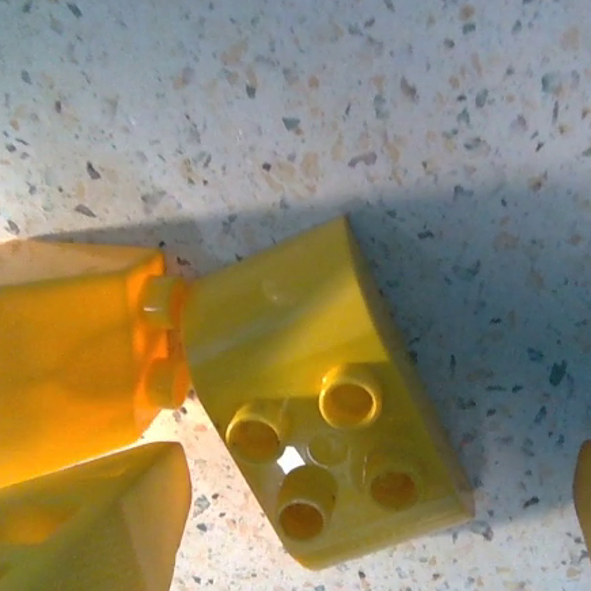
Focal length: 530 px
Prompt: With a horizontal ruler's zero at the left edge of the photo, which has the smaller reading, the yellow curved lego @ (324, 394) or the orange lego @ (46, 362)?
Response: the orange lego

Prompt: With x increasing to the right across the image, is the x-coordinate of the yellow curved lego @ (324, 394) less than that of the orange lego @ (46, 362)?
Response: no

